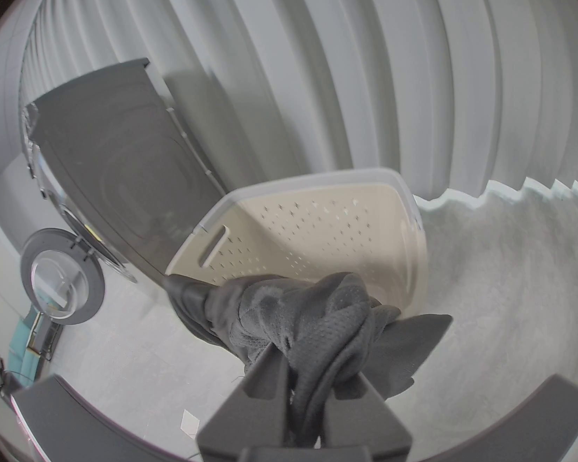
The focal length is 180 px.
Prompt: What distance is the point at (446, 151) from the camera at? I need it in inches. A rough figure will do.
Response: around 18 in

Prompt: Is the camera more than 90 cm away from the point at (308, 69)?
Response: no

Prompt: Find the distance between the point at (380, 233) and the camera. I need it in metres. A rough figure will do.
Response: around 0.33 m

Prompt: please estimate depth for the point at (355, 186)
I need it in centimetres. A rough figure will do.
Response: around 30 cm

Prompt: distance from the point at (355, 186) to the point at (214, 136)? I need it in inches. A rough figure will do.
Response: around 25 in

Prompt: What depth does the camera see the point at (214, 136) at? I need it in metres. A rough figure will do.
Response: around 0.65 m

